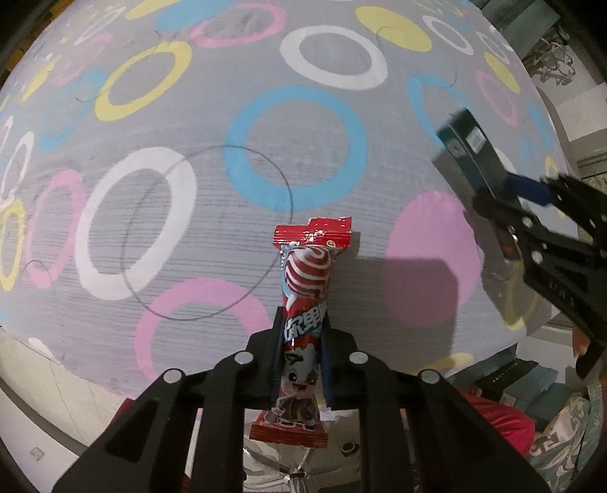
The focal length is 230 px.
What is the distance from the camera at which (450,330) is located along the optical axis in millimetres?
156

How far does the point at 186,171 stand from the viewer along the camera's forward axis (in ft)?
0.437

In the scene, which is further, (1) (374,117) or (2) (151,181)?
(1) (374,117)

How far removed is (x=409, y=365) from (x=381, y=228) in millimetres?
107

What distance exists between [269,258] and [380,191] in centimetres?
8.8

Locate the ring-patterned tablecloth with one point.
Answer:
[151, 113]

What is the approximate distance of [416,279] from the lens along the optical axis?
151mm

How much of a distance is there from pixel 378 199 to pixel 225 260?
0.107 metres

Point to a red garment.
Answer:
(493, 417)

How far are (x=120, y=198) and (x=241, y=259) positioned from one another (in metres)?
0.103

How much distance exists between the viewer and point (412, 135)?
16.0 centimetres

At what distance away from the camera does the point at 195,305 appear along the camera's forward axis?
130 millimetres

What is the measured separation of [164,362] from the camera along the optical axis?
128 millimetres

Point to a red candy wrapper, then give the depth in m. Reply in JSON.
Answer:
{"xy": [307, 273], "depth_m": 0.101}

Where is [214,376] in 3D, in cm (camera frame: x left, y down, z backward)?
(2.8, 3.9, -6.5)

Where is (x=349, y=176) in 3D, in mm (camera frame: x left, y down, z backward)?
(-32, -54, -149)

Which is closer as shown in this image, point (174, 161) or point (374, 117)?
point (174, 161)

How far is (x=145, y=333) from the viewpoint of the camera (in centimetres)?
12.5

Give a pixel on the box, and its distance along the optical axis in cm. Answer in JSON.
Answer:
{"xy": [466, 148], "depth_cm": 11.6}

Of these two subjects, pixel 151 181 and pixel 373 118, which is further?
pixel 373 118

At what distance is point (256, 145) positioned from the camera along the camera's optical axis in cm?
14.1
